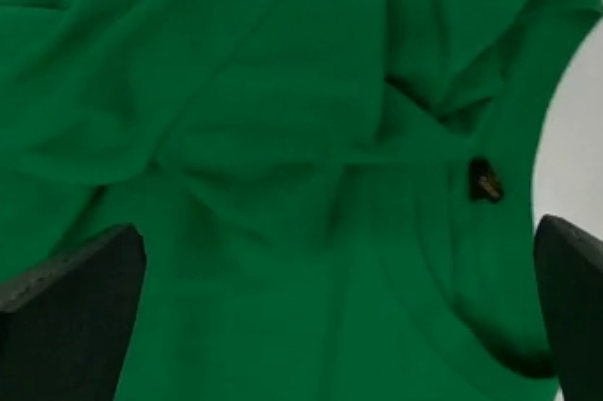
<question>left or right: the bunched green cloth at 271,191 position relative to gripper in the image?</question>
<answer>left</answer>
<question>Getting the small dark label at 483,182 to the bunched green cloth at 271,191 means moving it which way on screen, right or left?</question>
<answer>left</answer>
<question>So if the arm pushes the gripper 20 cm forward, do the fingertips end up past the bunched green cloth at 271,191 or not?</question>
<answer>yes</answer>
